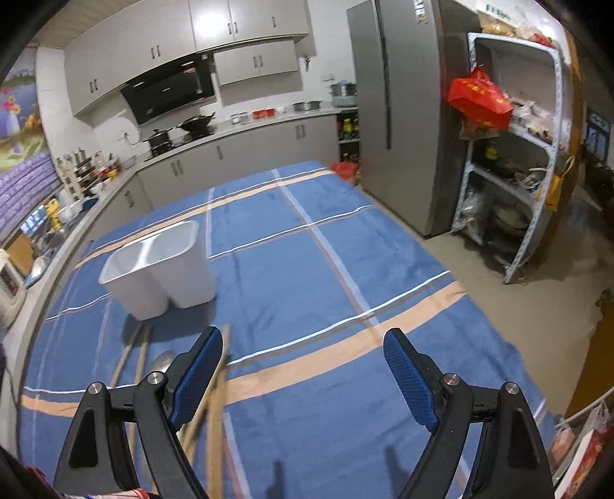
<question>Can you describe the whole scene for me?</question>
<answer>This is a kitchen with a table covered by a blue striped cloth, on which there are a white two-part container and some long wooden sticks. Pale cabinets and a cluttered counter run along the walls behind it, with a tall grey refrigerator and a metal shelf rack to the right. Two black gripper fingers with blue pads reach in from the bottom of the view.</answer>
<question>Which one is more distant from the lens: pixel <379, 283> or the grey refrigerator @ <399, 115>?</question>
<answer>The grey refrigerator @ <399, 115></answer>
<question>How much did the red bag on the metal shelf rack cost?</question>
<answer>I can't tell its price from the photo.</answer>
